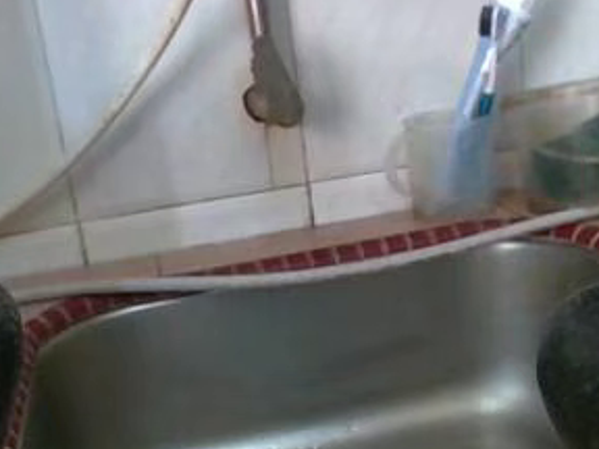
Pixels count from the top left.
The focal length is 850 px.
What's the range from the camera to the spot at pixel (25,138)? (Unit: centimeters) Reply in plain English.
Answer:
Estimated at 64.3 centimeters.
What distance is the spot at pixel (148,200) from the camera at? (Unit: centimeters) Reply in plain English.
Answer:
That's 67.8 centimeters.
Depth-wise, the spot at pixel (219,346) or the spot at pixel (367,208): which comes first? Reply in plain English.
Answer:
The spot at pixel (219,346) sits closer.
